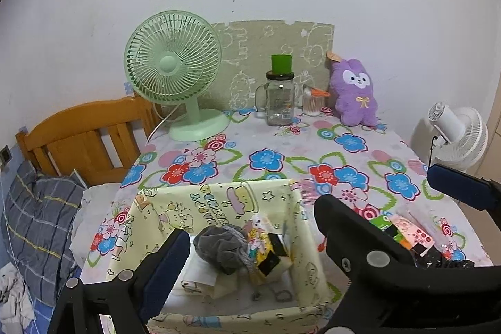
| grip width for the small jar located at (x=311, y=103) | 0.071 metres |
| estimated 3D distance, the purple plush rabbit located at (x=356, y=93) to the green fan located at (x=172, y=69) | 0.475 metres |
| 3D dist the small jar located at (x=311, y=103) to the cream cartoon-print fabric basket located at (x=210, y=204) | 0.468 metres |
